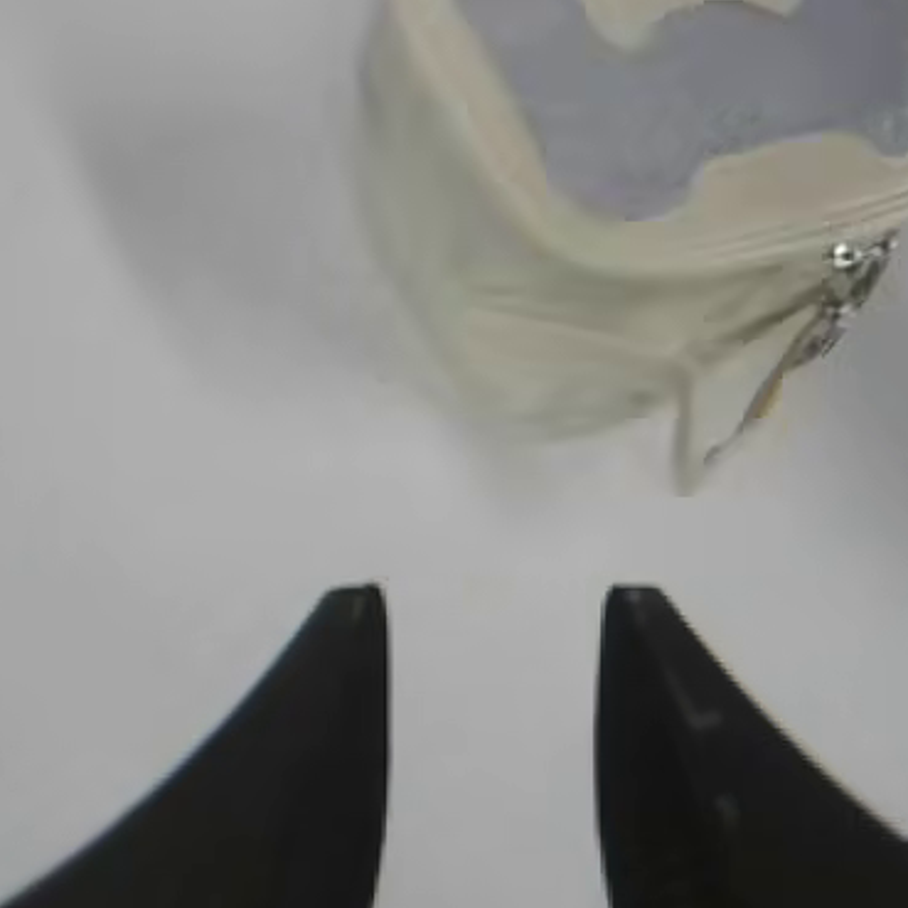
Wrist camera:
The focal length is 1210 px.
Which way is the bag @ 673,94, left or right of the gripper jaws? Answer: Going by the photo, right.
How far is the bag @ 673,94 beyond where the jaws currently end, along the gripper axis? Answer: Around 26.1 cm forward.
